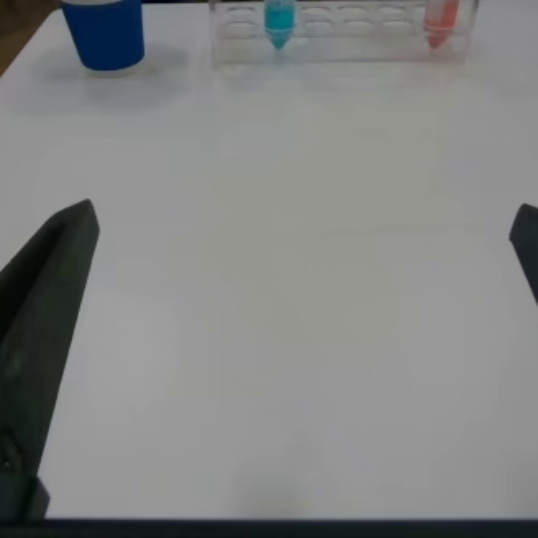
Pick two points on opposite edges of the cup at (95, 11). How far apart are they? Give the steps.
True span ≈ 6.2 cm
Edge pixels: (65, 13), (140, 10)
Apparent span = √((140 - 65)² + (13 - 10)²) = 75 px
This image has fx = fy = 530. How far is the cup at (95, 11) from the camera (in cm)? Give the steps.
Distance from the camera = focal length · true span / apparent span = 530 · 6.2 / 75 = 43.8 cm
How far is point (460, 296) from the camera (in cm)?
29.3
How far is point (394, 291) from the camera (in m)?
0.29
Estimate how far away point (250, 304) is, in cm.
29.0
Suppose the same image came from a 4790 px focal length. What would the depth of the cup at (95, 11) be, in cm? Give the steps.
Distance from the camera = focal length · true span / apparent span = 4790 · 6.2 / 75 = 396.0 cm
